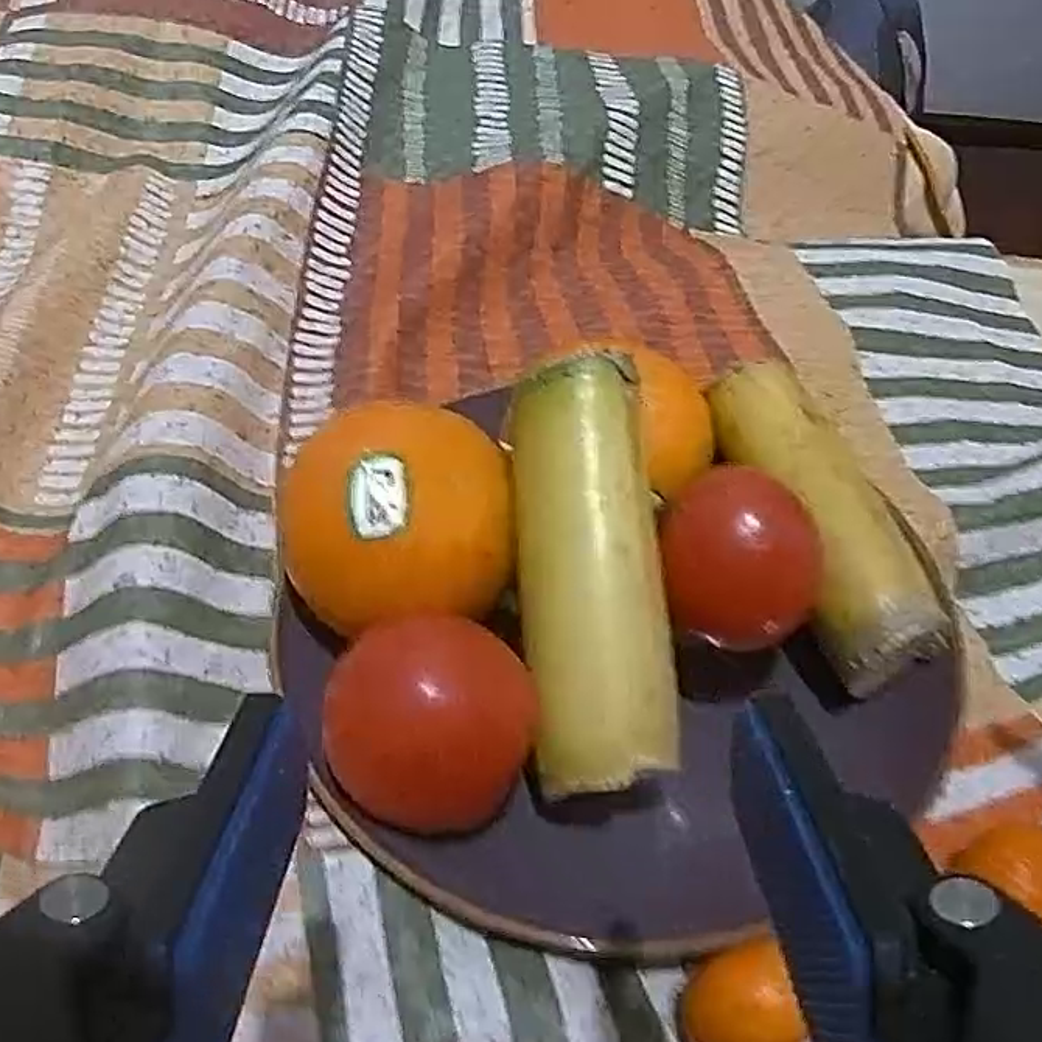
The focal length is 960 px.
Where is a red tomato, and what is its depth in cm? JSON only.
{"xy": [430, 714], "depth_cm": 19.7}
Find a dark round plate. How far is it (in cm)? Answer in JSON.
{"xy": [646, 876], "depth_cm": 21.4}
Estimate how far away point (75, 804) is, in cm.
21.1
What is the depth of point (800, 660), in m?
0.265
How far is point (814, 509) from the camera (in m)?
0.252
